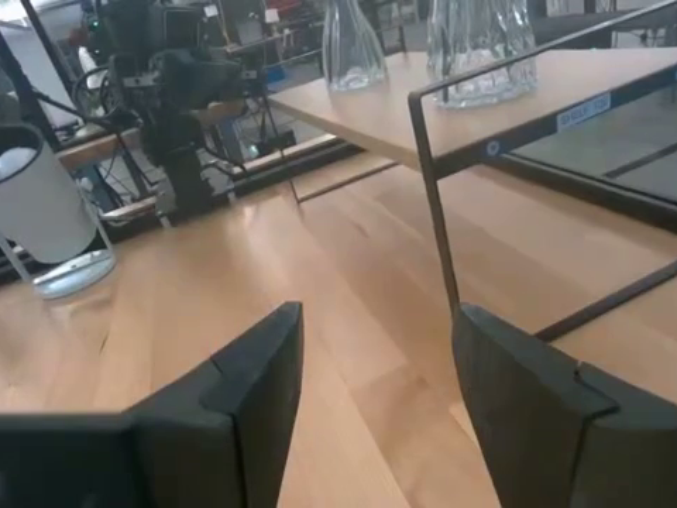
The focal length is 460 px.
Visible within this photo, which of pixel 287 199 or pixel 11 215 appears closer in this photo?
pixel 11 215

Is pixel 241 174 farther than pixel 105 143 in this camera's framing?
Yes

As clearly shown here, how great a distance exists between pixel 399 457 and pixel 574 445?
20.9 centimetres

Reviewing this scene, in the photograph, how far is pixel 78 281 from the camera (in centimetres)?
56.2

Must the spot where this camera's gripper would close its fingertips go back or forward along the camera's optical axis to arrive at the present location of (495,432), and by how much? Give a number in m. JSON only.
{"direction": "back", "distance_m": 0.026}

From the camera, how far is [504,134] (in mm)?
231

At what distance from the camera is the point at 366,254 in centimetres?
45.8

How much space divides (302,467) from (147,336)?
0.781 feet

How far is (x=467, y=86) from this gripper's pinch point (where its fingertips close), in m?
0.221

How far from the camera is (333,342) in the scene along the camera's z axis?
13.74 inches

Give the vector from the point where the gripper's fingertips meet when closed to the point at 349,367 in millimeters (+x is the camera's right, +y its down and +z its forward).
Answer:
(-2, 63, 213)

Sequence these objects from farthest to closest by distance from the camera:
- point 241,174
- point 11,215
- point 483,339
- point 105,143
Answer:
point 241,174 → point 105,143 → point 11,215 → point 483,339

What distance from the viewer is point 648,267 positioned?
33.8cm

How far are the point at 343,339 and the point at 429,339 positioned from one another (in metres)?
0.066

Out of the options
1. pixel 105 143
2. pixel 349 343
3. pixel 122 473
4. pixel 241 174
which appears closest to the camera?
pixel 122 473

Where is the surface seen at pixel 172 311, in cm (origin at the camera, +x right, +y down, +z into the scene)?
(-16.8, 5.8, 45.7)

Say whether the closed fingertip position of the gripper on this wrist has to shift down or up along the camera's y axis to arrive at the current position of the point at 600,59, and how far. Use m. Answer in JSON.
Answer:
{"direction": "up", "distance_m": 0.149}

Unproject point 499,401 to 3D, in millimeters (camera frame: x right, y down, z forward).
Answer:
(29, 27, 82)

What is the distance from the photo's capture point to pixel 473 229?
17.60 inches

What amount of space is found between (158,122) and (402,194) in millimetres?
352

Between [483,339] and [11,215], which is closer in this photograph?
[483,339]

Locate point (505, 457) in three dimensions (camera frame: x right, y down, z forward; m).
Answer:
(0.030, 0.036, 0.081)

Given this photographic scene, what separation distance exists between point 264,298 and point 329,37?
0.271m

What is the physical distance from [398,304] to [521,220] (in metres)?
0.162

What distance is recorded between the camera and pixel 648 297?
1.027 feet

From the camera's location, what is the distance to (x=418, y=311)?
14.16 inches

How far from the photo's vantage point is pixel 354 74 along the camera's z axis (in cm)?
46.0
